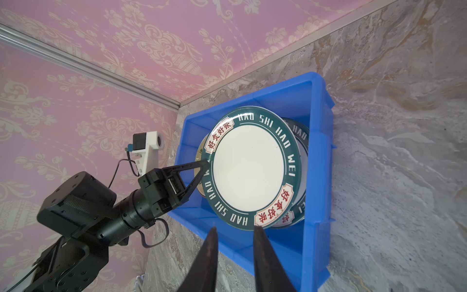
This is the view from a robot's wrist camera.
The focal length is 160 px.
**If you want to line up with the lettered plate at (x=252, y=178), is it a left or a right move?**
right

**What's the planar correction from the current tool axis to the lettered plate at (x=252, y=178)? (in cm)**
right by 3.1 / down by 8.2

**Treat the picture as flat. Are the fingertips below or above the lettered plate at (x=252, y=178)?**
below

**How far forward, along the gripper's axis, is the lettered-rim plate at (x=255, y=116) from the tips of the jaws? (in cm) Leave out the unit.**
19.2

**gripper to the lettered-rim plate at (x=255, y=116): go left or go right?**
right

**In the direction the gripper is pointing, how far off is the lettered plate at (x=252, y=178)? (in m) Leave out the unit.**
0.150

